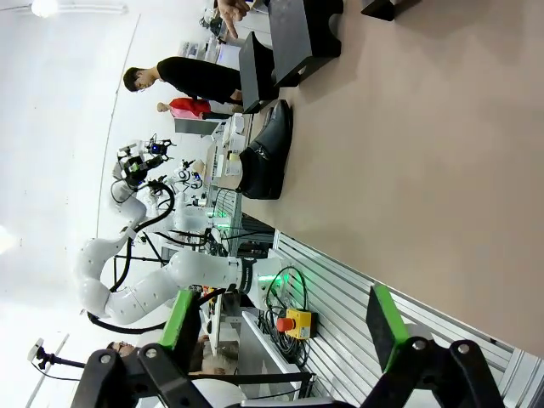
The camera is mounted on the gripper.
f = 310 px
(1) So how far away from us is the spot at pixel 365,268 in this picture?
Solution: About 0.41 m from the camera.
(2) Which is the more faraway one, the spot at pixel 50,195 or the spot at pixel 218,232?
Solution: Probably the spot at pixel 50,195.
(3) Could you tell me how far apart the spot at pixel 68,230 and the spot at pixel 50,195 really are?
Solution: Looks like 0.65 m.
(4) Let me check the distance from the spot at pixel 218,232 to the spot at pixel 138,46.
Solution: Somewhere around 4.45 m.
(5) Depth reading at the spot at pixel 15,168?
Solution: Somewhere near 3.73 m.
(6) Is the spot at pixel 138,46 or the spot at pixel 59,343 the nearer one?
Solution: The spot at pixel 59,343 sits closer.
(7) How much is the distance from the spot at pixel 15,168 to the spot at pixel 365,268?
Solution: Just about 5.51 m.
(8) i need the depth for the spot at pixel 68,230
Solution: It's 4.20 m away.
